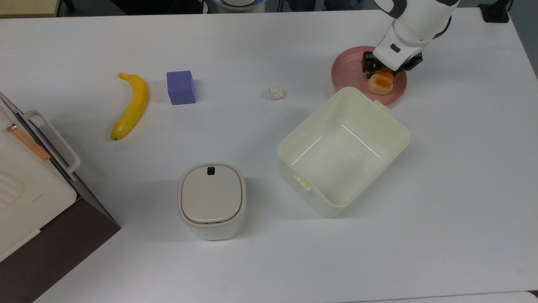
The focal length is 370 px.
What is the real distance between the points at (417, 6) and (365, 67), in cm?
25.0
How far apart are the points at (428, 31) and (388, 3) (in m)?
0.095
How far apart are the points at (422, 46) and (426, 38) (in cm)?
2.8
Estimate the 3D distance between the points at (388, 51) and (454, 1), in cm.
15.7
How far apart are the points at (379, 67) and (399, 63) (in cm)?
14.2
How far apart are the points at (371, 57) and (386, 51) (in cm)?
11.2
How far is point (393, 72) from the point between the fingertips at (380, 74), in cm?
3.2
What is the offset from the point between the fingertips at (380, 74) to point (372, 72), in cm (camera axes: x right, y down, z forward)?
-3.2, 0.3, -3.6
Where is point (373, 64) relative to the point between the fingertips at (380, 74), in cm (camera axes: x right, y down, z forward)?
-3.3, -1.5, -4.5
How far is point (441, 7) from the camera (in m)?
0.660
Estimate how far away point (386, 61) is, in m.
0.788
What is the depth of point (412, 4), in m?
0.694
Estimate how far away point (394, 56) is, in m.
0.781
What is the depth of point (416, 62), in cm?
91.3
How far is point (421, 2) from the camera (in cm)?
67.0
